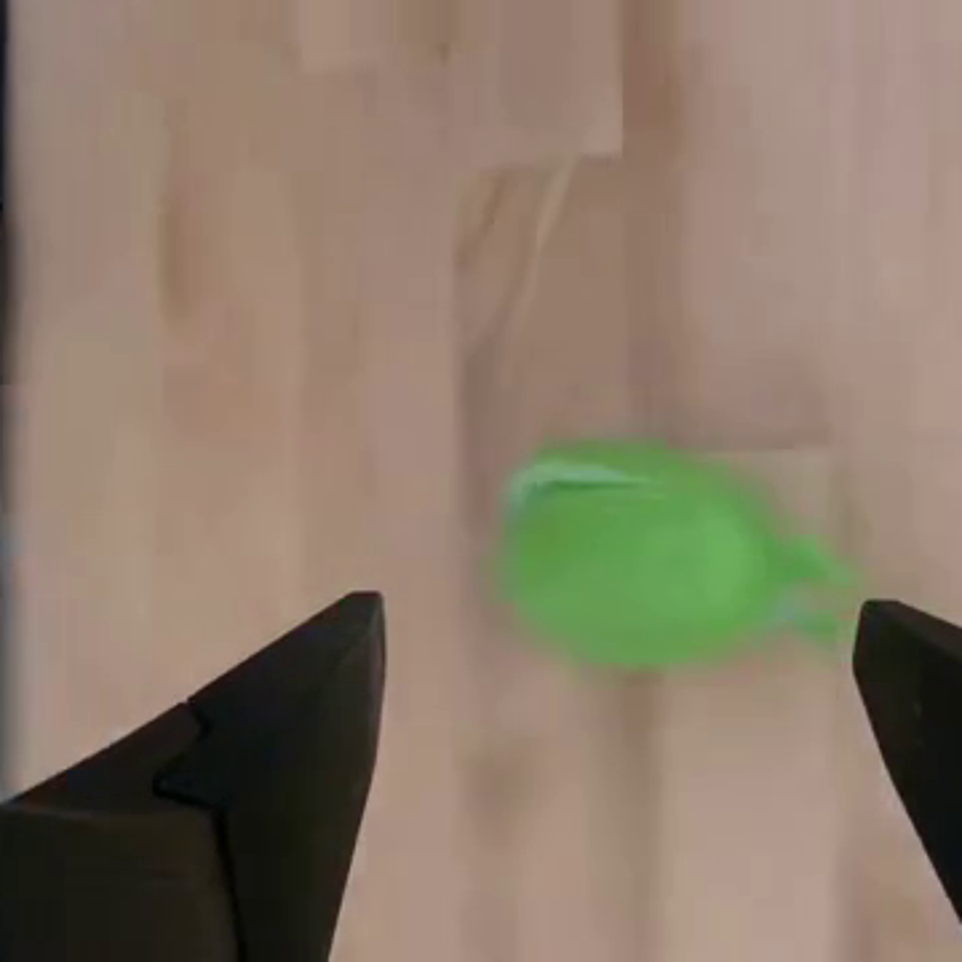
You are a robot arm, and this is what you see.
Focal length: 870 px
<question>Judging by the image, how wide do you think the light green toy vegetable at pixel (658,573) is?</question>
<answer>4.6 cm, roughly.</answer>
